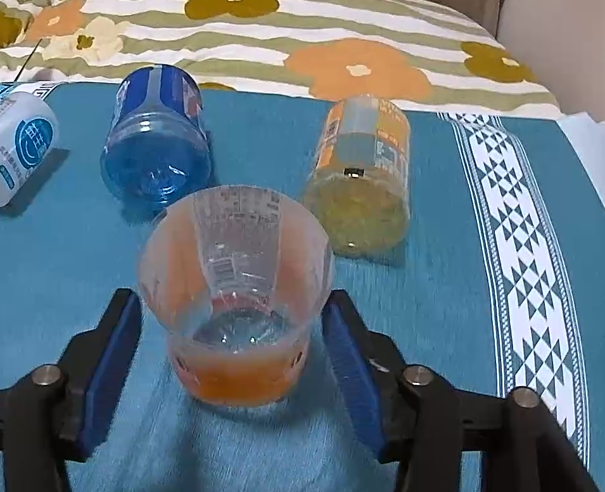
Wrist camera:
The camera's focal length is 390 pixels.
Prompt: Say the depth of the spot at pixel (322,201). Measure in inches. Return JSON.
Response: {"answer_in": 7.7}

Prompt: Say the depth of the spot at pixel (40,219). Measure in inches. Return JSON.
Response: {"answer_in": 8.5}

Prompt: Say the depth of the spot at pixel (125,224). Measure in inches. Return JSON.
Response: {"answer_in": 8.7}

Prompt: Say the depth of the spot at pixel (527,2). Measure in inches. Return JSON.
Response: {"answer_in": 34.8}

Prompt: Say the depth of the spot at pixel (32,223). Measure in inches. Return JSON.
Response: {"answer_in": 8.4}

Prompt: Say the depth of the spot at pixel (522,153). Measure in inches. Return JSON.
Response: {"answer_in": 11.7}

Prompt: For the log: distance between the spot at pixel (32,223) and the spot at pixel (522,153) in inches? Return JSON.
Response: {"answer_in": 15.3}

